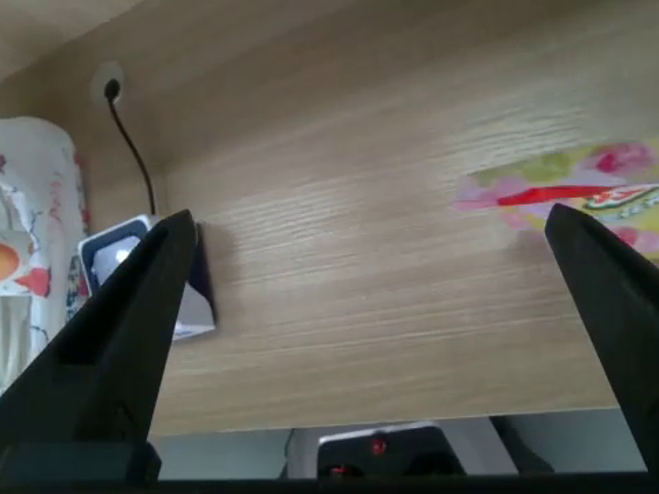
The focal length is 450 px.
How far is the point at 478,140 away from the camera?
354mm

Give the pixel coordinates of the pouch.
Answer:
(644, 192)

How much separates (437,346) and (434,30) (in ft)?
0.861

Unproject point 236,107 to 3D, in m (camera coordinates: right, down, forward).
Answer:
(-0.092, -0.140, 0.449)

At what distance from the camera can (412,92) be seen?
37.9 cm

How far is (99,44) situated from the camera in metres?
0.543

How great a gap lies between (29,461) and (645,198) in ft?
0.791

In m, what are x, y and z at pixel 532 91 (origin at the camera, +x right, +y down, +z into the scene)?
(0.156, -0.120, 0.342)

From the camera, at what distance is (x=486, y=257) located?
13.48 inches

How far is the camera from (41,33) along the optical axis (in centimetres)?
53.9

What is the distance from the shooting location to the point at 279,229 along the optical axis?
41.6 cm

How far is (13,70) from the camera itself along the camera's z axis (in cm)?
59.6

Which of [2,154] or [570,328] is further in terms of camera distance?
[2,154]

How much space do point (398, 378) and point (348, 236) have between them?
12.4cm

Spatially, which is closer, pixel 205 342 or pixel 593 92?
pixel 593 92

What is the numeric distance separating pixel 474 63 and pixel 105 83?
16.62 inches

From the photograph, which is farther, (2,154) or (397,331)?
(2,154)

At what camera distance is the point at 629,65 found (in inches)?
12.51
